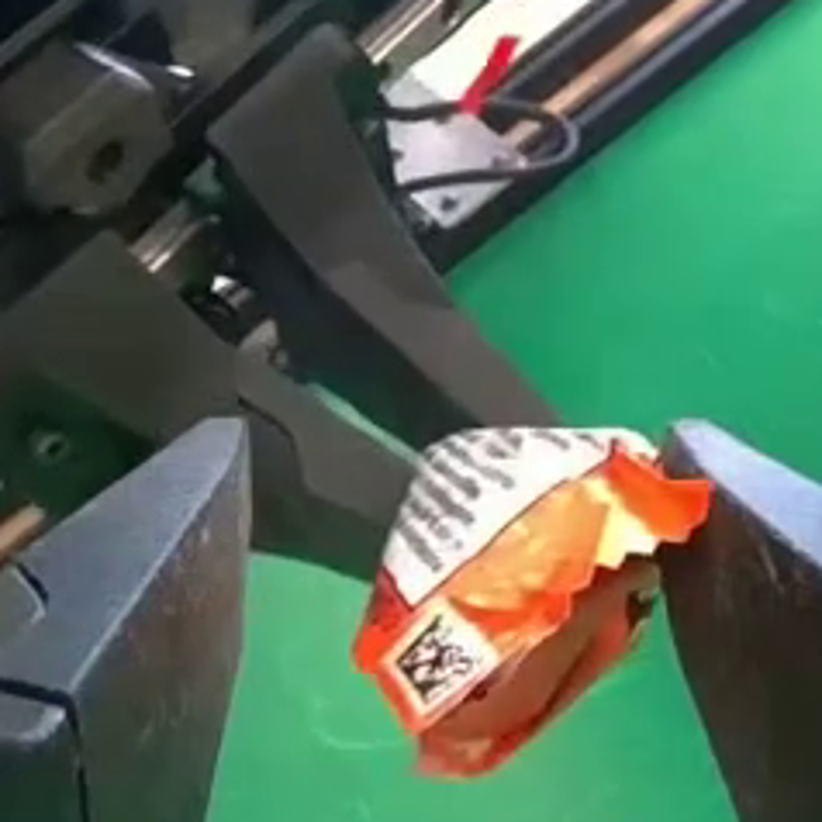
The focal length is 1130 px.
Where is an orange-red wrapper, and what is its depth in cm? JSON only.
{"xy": [519, 578], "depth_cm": 9.9}
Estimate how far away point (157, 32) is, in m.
0.168
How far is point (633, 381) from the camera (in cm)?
44.2
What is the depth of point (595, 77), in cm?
55.4
